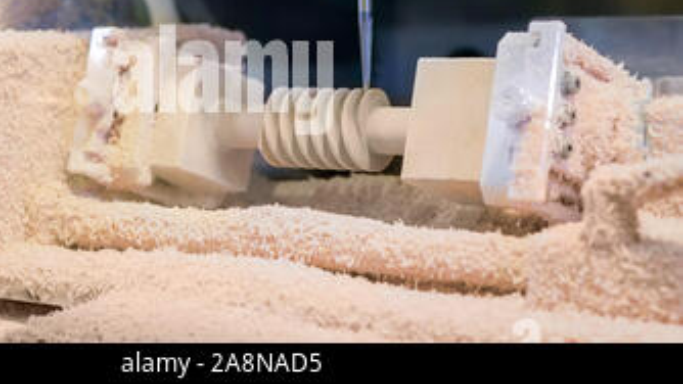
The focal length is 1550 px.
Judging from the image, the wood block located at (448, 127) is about 5 cm long.
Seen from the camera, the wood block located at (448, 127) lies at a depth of 56 cm.
